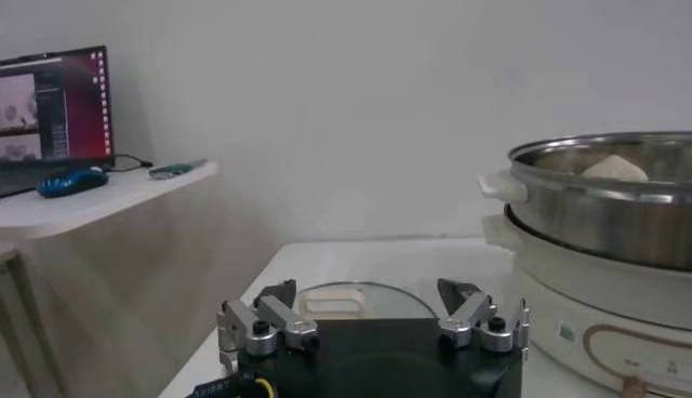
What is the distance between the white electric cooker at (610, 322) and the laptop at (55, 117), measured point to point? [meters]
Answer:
~1.015 m.
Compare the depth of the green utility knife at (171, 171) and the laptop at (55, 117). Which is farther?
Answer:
The laptop.
